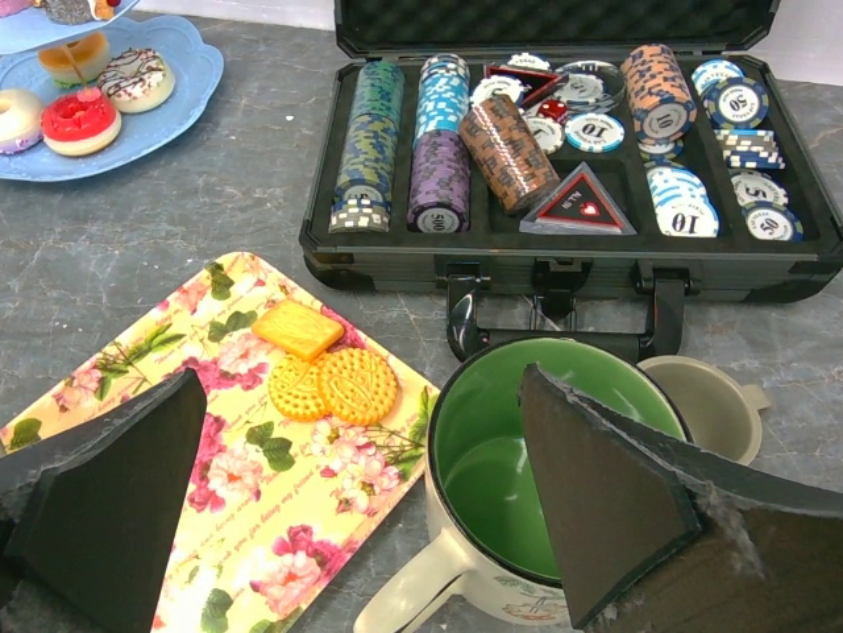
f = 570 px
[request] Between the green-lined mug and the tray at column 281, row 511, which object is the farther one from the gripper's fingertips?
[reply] the tray
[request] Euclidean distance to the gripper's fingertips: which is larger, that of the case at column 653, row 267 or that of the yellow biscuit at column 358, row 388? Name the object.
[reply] the case
